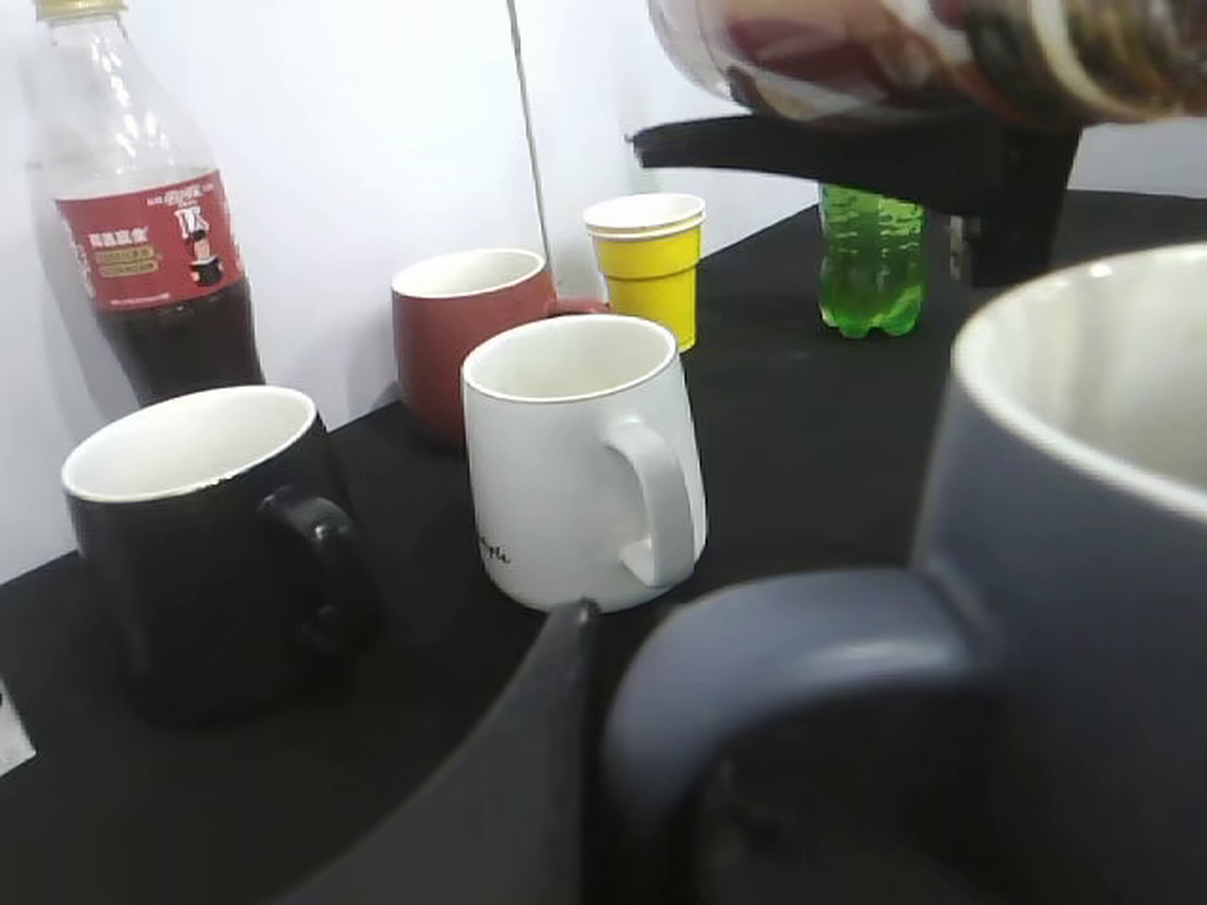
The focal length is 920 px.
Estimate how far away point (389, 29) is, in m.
0.504
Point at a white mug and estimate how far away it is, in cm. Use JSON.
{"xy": [579, 432], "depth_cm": 30.9}
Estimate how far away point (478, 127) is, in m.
0.561
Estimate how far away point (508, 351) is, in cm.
36.9
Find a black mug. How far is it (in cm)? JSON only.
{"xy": [215, 528], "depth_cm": 28.6}
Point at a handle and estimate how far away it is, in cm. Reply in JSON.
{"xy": [661, 557], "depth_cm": 29.6}
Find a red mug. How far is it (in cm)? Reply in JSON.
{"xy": [459, 300], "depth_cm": 44.3}
